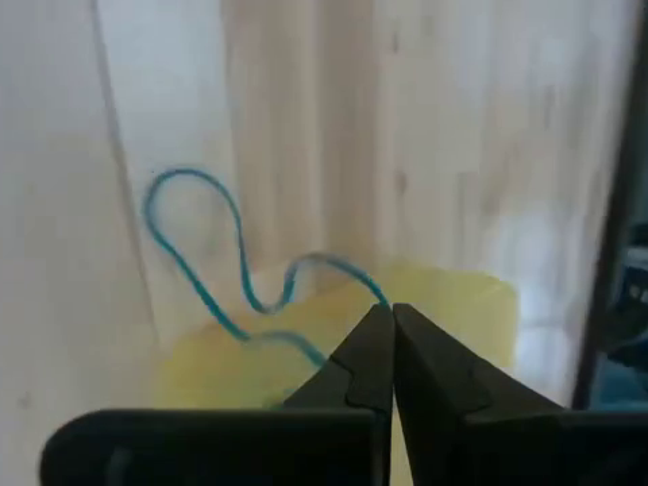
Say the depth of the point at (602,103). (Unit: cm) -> 37.6
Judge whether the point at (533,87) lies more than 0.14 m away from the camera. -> yes
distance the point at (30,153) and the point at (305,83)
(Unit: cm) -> 11.3
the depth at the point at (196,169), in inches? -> 7.3
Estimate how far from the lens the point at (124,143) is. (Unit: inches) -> 6.6
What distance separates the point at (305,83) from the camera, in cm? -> 20.4
